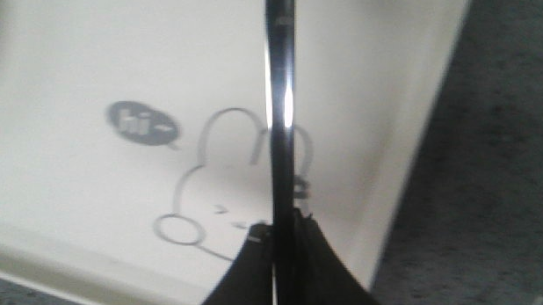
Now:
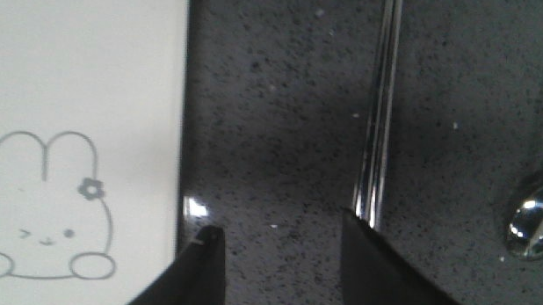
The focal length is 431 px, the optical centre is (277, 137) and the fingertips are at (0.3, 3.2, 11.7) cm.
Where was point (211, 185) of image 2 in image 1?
[410, 221]
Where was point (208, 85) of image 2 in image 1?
[443, 117]
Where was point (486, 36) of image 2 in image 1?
out of view
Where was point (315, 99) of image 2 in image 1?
out of view
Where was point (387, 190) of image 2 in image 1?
out of view
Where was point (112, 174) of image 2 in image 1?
[321, 179]
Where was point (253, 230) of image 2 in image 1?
[440, 280]
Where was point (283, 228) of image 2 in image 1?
[471, 289]
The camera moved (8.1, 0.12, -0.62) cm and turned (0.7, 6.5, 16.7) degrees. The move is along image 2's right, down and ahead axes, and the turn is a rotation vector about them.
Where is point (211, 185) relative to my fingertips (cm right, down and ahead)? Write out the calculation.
Same point in image 1: (410, 221)
Lens distortion: small
Without the rotation = (410, 221) rotated by (-0.7, -6.5, -16.7) degrees = (377, 190)
Parallax in x = 377 − 211 = 166 px
Pixels from centre = 377 − 277 = 100 px
Depth = (focal length × move right − pixels from centre × move ahead) / parallax = (431 × 8.1 − 100 × (-0.62)) / 166 = (3491.1 − (-62)) / 166 = 3553.1 / 166 = 21.4 cm
Right of the camera = (x − centre x) × depth / focal length = (211 − 277) × 21.4 / 431 = -3.3 cm
Down from the camera = (y − centre y) × depth / focal length = (185 − 137) × 21.4 / 431 = 2.4 cm
Offset = (right, down, depth) − fingertips = (-3.3, 2.4, 21.4) − (0.3, 3.2, 11.7) = (-3.6, -0.8, 9.7) cm
Between the fingers? no
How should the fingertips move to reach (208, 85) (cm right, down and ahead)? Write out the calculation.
Same point in image 1: (443, 117)
Lens distortion: small
Without the rotation = (443, 117) rotated by (-0.7, -6.5, -16.7) degrees = (378, 85)
Parallax in x = 378 − 208 = 170 px
Pixels from centre = 378 − 277 = 101 px
Depth = (focal length × move right − pixels from centre × move ahead) / parallax = (431 × 8.1 − 101 × (-0.62)) / 170 = (3491.1 − (-62.62)) / 170 = 3553.72 / 170 = 20.9 cm
Right of the camera = (x − centre x) × depth / focal length = (208 − 277) × 20.9 / 431 = -3.3 cm
Down from the camera = (y − centre y) × depth / focal length = (85 − 137) × 20.9 / 431 = -2.5 cm
Offset = (right, down, depth) − fingertips = (-3.3, -2.5, 20.9) − (0.3, 3.2, 11.7) = (-3.6, -5.7, 9.2) cm
Between the fingers? no
